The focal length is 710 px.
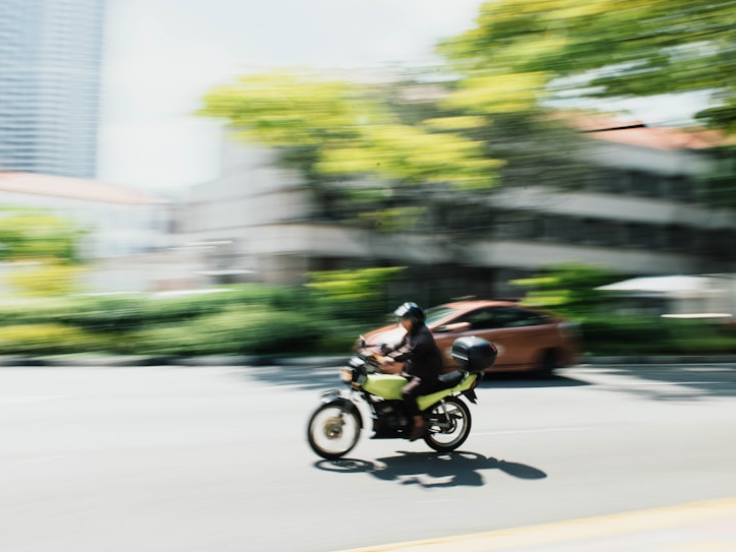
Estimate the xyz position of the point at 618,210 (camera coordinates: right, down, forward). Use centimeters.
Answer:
(1331, -346, 3716)

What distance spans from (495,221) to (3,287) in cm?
1411

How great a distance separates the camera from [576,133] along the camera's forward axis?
730 inches

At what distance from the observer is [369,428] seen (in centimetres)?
819

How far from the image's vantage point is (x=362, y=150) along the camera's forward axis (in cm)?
1634

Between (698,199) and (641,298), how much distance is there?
28.2 feet

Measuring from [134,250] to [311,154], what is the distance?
23951mm

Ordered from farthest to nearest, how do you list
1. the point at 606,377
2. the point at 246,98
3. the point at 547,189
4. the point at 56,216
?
the point at 56,216 → the point at 547,189 → the point at 246,98 → the point at 606,377

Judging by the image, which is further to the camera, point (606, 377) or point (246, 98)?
point (246, 98)

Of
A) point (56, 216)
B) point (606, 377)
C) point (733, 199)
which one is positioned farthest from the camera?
point (733, 199)

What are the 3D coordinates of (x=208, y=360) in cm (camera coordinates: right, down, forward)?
(-324, 173, 1489)

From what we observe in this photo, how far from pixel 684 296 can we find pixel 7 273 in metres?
25.4

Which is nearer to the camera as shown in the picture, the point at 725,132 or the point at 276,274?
the point at 725,132

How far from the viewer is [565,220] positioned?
35671 mm

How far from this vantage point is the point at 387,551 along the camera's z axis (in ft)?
14.7

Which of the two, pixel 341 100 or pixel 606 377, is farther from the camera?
pixel 341 100

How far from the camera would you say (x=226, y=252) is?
28.8m

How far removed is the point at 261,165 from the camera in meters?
21.3

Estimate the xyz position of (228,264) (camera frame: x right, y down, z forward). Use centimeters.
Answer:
(-547, -44, 2863)

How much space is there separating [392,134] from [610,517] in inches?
480

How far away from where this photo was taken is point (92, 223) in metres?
25.0

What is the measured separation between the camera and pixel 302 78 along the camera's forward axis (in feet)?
54.3

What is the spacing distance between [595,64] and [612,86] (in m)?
0.99
